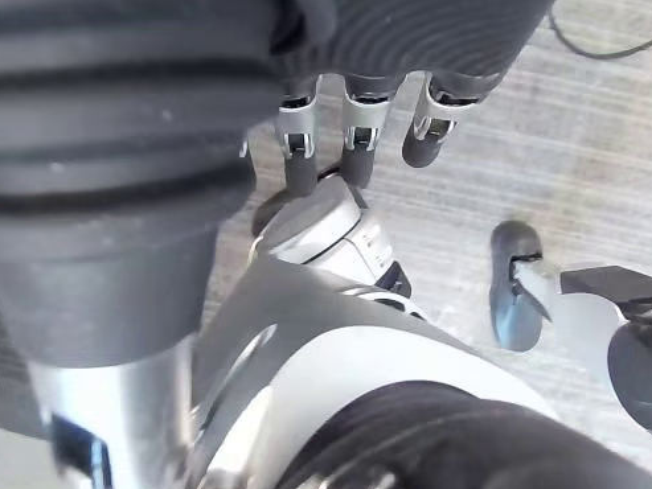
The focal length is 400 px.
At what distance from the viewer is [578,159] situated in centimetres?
57.5

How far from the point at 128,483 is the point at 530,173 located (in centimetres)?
61.1

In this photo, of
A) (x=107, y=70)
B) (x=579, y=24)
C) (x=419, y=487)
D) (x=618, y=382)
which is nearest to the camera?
(x=107, y=70)

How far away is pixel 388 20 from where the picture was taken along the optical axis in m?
0.08

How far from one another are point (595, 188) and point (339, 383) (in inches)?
24.25

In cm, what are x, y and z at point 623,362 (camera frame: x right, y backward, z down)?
(23.2, -34.0, 9.4)

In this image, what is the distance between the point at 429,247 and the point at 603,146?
0.830ft

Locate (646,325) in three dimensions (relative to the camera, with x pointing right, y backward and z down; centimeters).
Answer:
(23.9, -32.7, 6.2)

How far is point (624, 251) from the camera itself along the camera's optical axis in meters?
0.60

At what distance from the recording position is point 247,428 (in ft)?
0.29

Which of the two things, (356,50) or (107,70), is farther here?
(356,50)

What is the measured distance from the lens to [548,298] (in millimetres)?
466

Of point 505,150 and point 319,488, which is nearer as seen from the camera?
point 319,488

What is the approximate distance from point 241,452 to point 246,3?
0.09 metres

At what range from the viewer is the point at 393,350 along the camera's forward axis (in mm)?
99

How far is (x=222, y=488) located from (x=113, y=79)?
0.08 meters

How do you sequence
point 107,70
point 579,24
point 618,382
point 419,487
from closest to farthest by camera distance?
point 107,70 → point 419,487 → point 618,382 → point 579,24

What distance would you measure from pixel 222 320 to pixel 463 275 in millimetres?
487

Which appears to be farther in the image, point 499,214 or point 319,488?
point 499,214

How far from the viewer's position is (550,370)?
63.9 cm

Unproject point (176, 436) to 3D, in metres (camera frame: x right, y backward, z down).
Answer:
(-0.026, -0.067, 0.034)

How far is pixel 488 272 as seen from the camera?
0.61 metres

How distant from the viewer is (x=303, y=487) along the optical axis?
3.02 inches
